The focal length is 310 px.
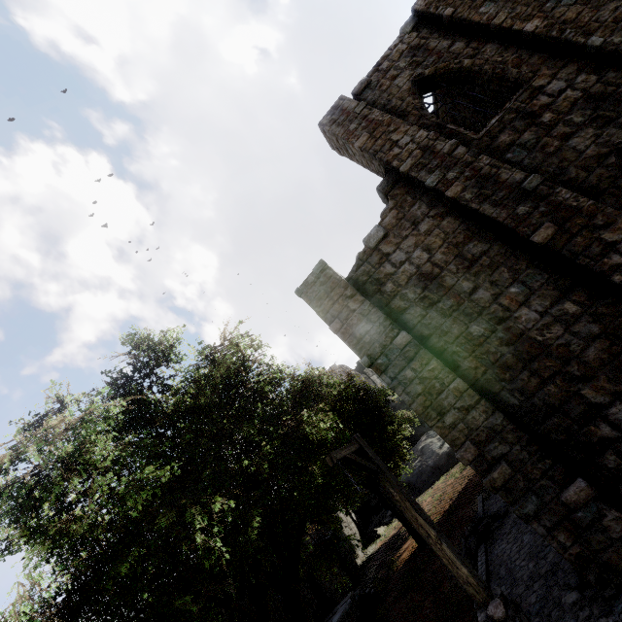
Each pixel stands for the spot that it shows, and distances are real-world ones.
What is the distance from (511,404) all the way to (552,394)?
799 mm

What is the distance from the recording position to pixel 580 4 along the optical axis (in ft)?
25.8

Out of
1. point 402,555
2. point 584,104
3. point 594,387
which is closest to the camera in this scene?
point 594,387

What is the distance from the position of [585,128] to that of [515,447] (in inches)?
298

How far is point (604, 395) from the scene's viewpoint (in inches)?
243

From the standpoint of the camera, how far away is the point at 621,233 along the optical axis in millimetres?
6348

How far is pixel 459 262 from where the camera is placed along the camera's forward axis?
26.2ft

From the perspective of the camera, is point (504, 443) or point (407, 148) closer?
point (504, 443)

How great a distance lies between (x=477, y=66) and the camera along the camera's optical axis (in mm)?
9156

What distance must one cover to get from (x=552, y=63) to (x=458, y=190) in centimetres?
419

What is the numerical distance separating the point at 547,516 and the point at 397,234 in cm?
712

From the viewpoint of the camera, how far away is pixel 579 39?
25.1 ft

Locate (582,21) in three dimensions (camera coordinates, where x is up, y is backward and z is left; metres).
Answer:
(7.19, -7.73, -6.75)

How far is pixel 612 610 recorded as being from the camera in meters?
5.24

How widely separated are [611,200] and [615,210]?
19.5 inches

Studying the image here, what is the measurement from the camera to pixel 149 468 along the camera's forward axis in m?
6.23

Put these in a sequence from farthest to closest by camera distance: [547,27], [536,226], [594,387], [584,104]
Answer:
1. [547,27]
2. [584,104]
3. [536,226]
4. [594,387]

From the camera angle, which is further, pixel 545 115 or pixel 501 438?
pixel 545 115

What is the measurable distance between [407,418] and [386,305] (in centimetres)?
2166

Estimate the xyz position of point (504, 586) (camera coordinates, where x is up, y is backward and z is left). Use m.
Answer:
(-7.43, -8.38, -5.23)

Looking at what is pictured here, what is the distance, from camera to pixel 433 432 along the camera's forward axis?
32656 mm

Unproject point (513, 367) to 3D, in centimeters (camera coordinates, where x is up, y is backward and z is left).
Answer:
(-128, -698, -455)

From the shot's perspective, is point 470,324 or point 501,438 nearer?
point 501,438
